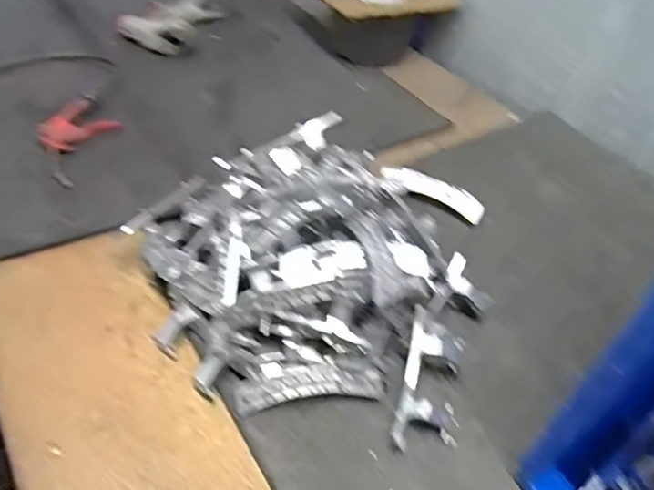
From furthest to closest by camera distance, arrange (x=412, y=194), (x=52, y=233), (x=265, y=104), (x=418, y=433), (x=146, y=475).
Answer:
(x=265, y=104)
(x=412, y=194)
(x=52, y=233)
(x=418, y=433)
(x=146, y=475)

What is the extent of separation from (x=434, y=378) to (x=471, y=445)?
3.25 inches

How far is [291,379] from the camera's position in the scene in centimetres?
56.7

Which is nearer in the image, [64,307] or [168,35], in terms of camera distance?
[64,307]

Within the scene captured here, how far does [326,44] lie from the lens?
1.249 meters

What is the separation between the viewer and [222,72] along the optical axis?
1086 mm

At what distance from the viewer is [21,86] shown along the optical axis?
96.6 centimetres

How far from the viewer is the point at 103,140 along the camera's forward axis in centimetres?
87.1

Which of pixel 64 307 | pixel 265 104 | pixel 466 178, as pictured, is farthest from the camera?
pixel 265 104

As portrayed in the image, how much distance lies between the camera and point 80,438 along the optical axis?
21.05 inches

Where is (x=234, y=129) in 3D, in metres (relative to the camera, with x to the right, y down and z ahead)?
(-0.173, -0.216, 1.013)

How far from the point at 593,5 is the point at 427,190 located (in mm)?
431

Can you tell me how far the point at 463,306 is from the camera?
0.678 meters

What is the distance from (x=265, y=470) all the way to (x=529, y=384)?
0.313 metres

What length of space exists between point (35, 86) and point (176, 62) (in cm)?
26.3

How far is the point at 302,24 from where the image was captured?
1239 millimetres

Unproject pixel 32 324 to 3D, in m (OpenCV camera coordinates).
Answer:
(-0.339, 0.092, 0.620)

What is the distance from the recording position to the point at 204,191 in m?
0.758

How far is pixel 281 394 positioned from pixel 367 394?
0.308ft

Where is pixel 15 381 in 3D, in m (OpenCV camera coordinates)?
(-0.329, 0.143, 0.569)

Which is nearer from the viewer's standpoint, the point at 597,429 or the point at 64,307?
the point at 597,429

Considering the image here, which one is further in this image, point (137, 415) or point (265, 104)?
point (265, 104)

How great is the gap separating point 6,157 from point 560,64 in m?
0.945
